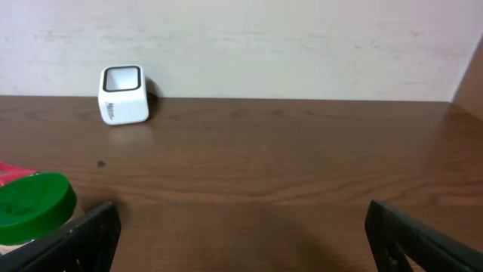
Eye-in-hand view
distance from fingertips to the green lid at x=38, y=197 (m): 0.209
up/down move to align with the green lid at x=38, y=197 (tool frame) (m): 0.065 down
